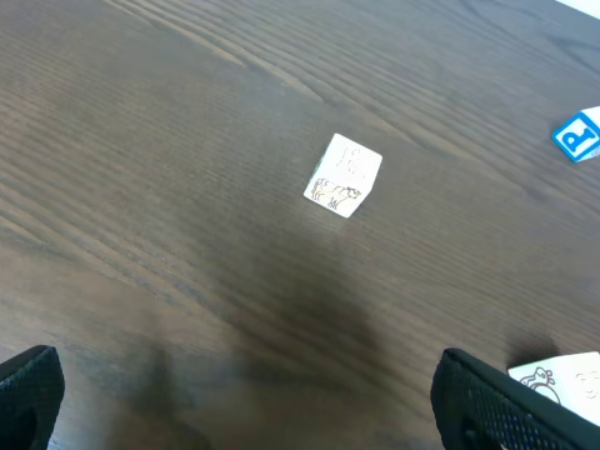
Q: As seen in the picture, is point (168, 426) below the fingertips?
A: Yes.
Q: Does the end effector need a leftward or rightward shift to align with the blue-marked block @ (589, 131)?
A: Right for the blue-marked block @ (589, 131).
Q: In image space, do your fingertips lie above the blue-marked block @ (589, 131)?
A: No.
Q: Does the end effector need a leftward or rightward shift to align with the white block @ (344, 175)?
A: Right for the white block @ (344, 175).
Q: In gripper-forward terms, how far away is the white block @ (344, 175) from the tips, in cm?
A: Looks like 13.6 cm.
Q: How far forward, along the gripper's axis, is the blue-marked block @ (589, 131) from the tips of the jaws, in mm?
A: Around 233 mm forward.
